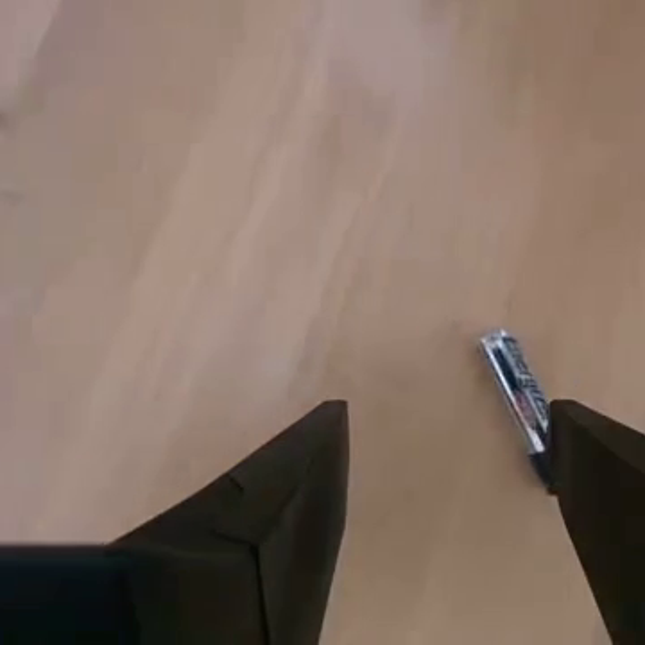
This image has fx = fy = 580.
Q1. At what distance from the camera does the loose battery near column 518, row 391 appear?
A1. It's roughly 14.8 cm from the lens.

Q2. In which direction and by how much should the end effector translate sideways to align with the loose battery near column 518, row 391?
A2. 2.1 cm right to line up with the loose battery near column 518, row 391.

